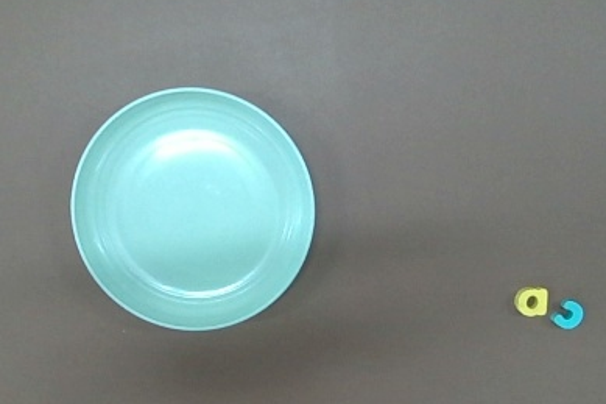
Q: Tell me how far into the scene the green plate sits, measured from the camera.
A: 50.8 cm.
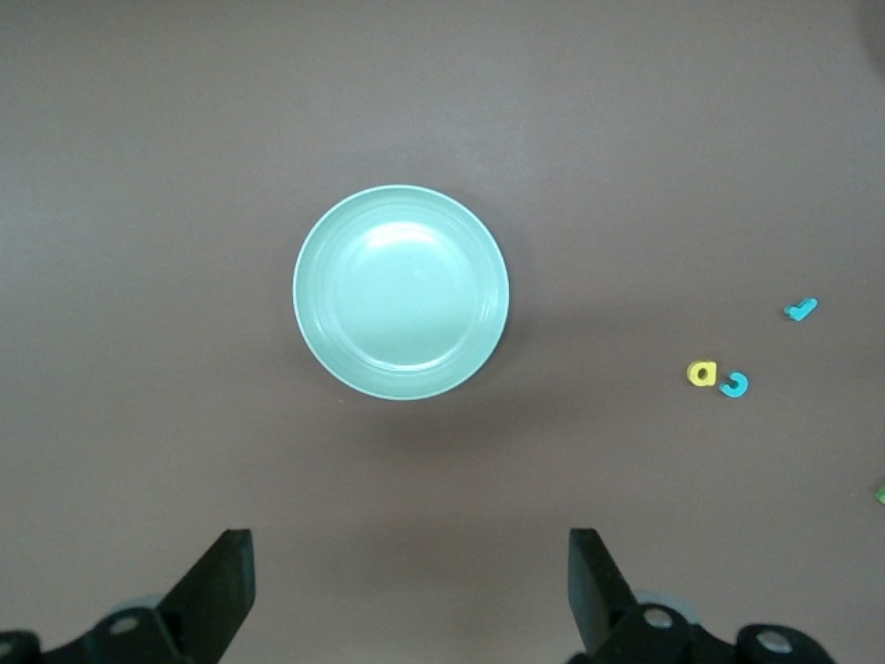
Q: Tell me how far into the scene the green plate sits, measured from the camera.
A: 50.8 cm.
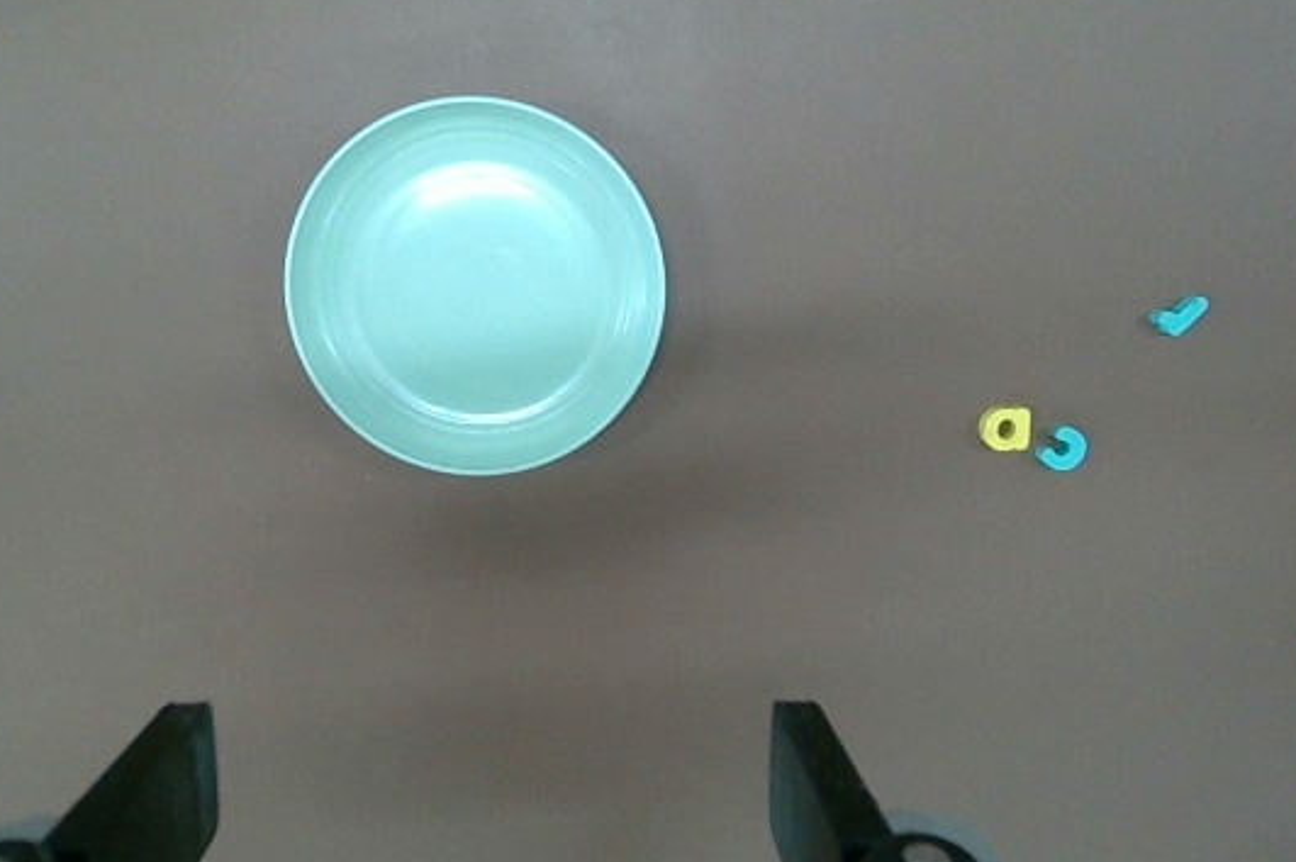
Q: Tell me how far into the scene the empty green plate sits, measured from the camera.
A: 50.8 cm.
